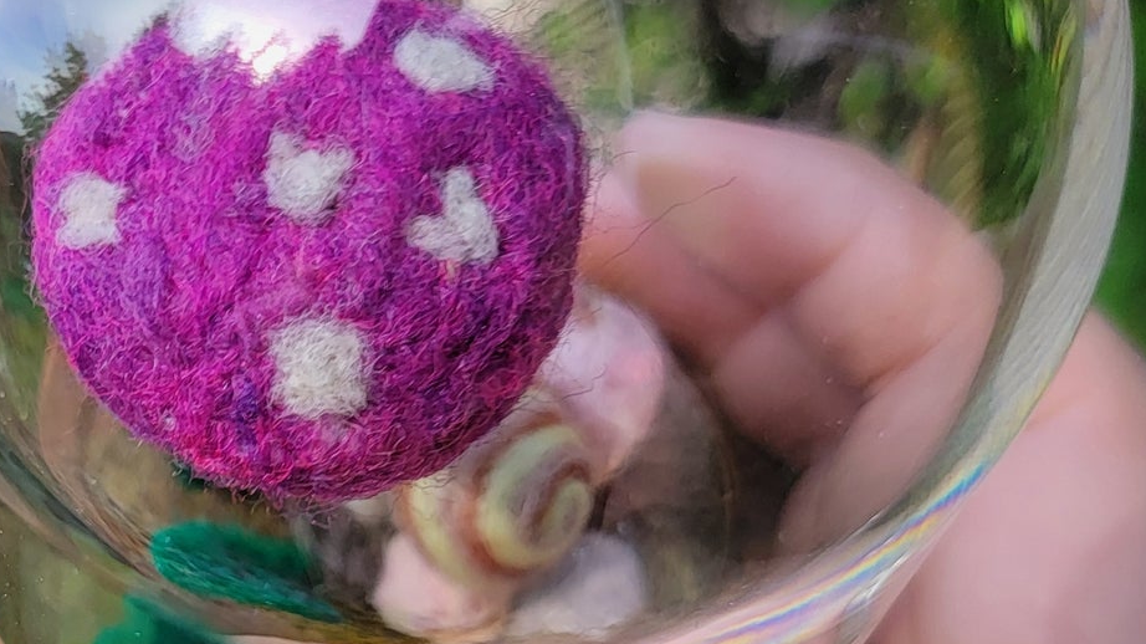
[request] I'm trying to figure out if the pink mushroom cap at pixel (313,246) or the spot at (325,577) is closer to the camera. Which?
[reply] the pink mushroom cap at pixel (313,246)
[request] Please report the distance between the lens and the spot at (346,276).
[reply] about 126 mm
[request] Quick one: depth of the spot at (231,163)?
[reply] about 127 mm
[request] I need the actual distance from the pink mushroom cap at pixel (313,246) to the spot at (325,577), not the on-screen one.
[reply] about 33 mm
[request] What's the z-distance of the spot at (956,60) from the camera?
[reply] about 148 mm
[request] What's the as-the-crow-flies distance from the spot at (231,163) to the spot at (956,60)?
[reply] about 53 mm
